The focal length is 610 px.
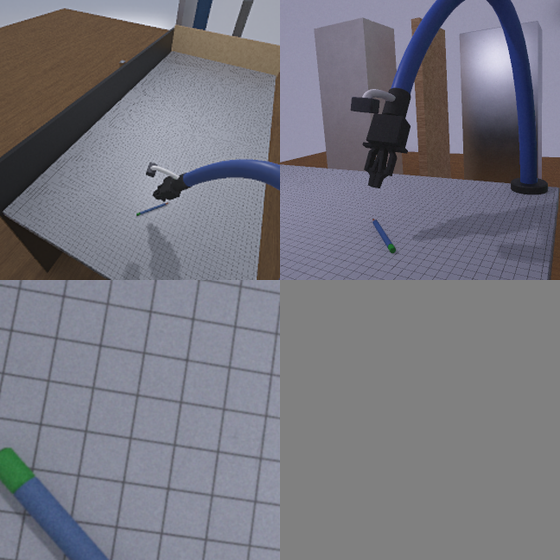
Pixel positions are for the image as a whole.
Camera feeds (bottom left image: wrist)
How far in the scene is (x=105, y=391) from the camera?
229 mm

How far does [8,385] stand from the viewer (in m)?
0.229

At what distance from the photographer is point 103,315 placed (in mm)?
235

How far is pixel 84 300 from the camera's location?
0.235 m

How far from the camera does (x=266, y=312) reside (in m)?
0.236

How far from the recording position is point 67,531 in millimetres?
211

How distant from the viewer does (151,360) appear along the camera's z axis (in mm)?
232

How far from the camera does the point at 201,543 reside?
0.722 ft
